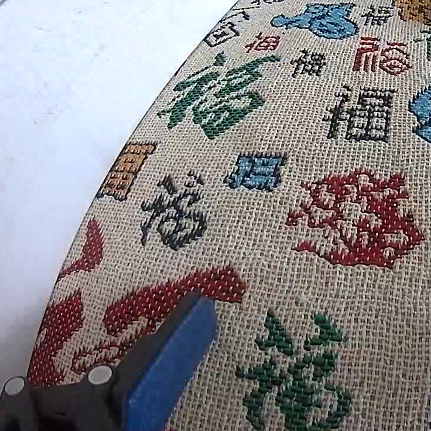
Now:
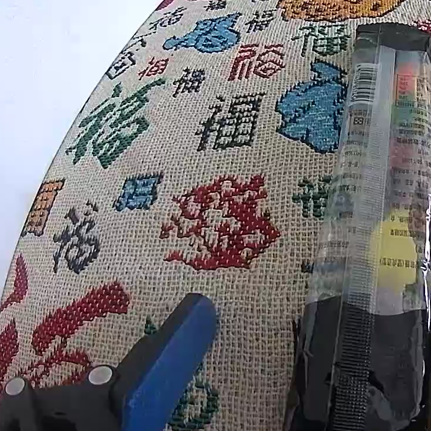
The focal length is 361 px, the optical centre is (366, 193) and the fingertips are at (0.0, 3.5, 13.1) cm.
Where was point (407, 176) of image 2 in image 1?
out of view
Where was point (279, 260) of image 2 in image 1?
[424, 264]
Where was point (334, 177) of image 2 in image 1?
out of view
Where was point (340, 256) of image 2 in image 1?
out of view
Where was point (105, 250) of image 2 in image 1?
[214, 229]
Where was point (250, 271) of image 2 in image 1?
[394, 272]
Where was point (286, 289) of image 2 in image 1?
out of view
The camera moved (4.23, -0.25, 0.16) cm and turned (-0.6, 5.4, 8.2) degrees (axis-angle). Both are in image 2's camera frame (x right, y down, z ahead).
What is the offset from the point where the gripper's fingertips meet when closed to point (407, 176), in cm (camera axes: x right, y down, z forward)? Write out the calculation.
Match in image 1: out of view, so can't triangulate
Depth ≈ 13.0 cm
Right of the camera = (x - centre x) · depth / focal length = (407 - 366) · 13.0 / 361 = 1.5 cm
Down from the camera = (y - centre y) · depth / focal length = (176 - 193) · 13.0 / 361 = -0.6 cm
From the fingertips = (right, down, depth) - fingertips = (1.5, -0.6, 13.0) - (0.0, 3.5, 13.1) = (1.5, -4.1, -0.1) cm
Would closing now pinch that exact spot? no
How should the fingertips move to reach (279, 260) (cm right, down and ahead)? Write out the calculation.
Match in image 1: (424, 264)
Lens distortion: small
With the camera's turn undone = (424, 264) rotated by (0.6, -5.4, -8.2) degrees = (399, 253)
Parallax in x = 399 - 279 = 120 px
Pixels from centre = 399 - 366 = 33 px
Depth = (focal length · move right - pixels from centre · move ahead) / parallax = (361 · 4.23 - 33 · 0.16) / 120 = (1527.03 - 5.28) / 120 = 1521.75 / 120 = 12.7 cm
Right of the camera = (x - centre x) · depth / focal length = (279 - 366) · 12.7 / 361 = -3.1 cm
Down from the camera = (y - centre y) · depth / focal length = (260 - 193) · 12.7 / 361 = 2.4 cm
From the fingertips = (right, down, depth) - fingertips = (-3.1, 2.4, 12.7) - (0.0, 3.5, 13.1) = (-3.1, -1.1, -0.4) cm
Would closing now pinch that exact spot? maybe
